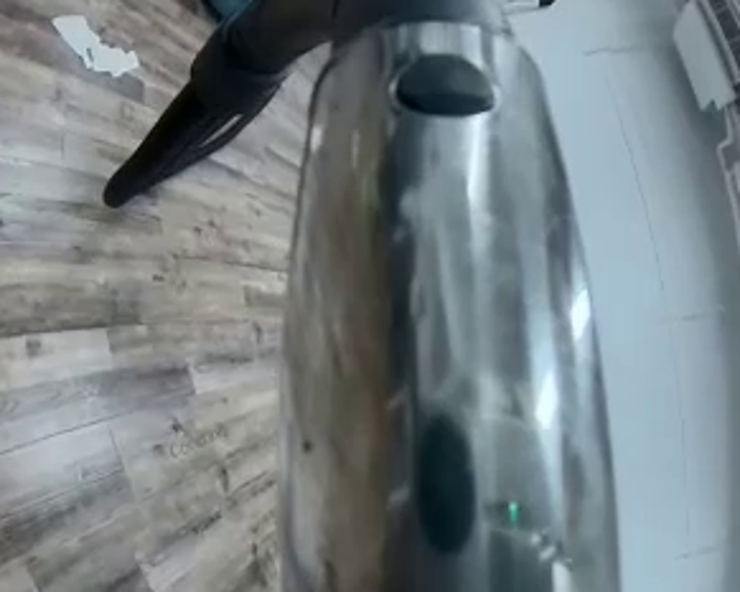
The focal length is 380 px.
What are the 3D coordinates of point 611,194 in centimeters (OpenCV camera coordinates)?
(201.9, -100.9, 307.1)

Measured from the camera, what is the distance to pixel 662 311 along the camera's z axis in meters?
2.82

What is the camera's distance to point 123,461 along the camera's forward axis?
738mm

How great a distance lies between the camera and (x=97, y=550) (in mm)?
591

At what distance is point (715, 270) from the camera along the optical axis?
2677 mm

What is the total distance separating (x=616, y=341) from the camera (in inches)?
115.61

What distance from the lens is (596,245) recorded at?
308.2 centimetres

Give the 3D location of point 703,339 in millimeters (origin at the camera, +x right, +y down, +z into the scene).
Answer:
(2883, 177, 2656)

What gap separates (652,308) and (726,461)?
1679mm

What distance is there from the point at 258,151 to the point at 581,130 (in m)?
2.87

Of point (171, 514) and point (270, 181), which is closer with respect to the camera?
point (171, 514)

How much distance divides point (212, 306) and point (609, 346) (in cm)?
310.3

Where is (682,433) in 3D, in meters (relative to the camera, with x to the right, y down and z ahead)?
(2.813, 1.067, 2.615)

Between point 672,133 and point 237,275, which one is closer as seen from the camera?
point 237,275

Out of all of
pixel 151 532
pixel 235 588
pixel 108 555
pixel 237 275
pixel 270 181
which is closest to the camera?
pixel 108 555

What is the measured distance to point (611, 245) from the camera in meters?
3.04

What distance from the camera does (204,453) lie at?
37.03 inches

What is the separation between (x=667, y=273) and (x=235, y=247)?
3.32 metres

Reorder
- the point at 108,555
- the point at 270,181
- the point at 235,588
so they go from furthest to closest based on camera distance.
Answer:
the point at 270,181 > the point at 235,588 > the point at 108,555

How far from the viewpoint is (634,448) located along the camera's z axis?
9.063 ft

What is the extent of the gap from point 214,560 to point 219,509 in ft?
0.44

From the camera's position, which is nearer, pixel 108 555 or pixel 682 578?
pixel 108 555

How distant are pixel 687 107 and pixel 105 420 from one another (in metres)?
4.46
